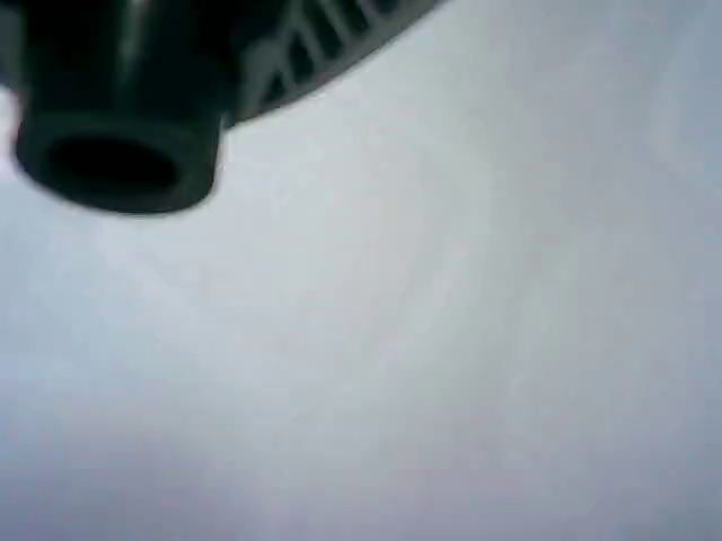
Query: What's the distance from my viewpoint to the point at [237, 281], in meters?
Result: 0.199
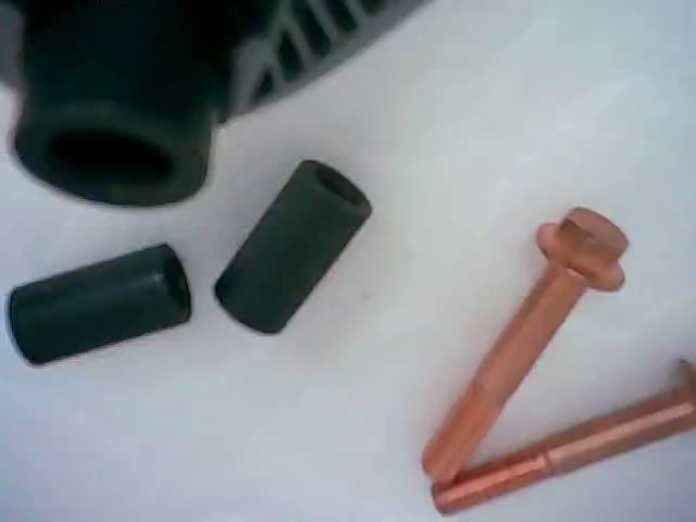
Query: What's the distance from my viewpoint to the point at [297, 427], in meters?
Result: 0.185
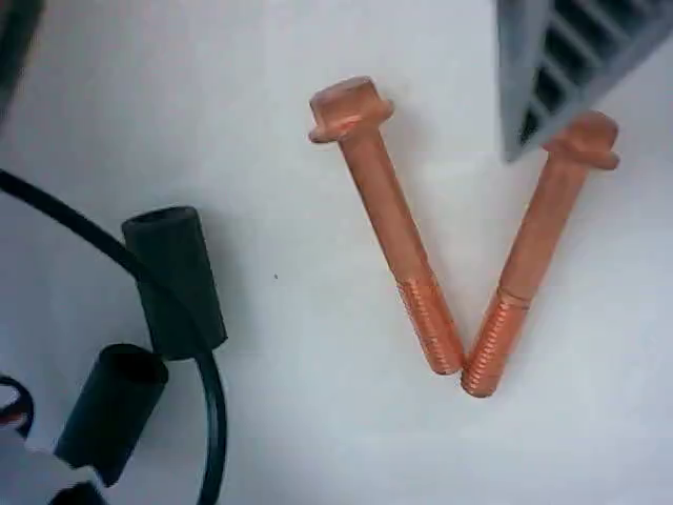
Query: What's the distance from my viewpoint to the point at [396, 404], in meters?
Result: 0.180
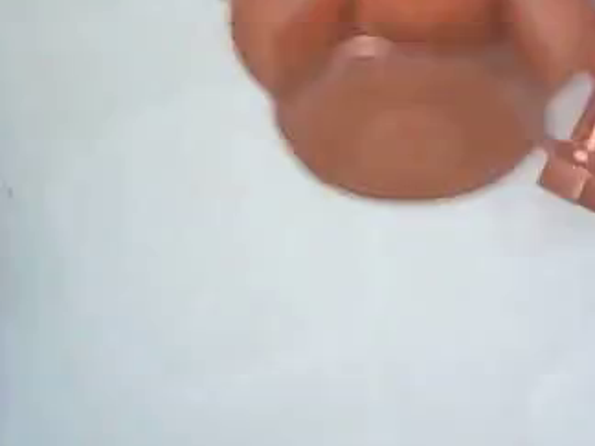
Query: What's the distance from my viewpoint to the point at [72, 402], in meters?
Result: 0.273
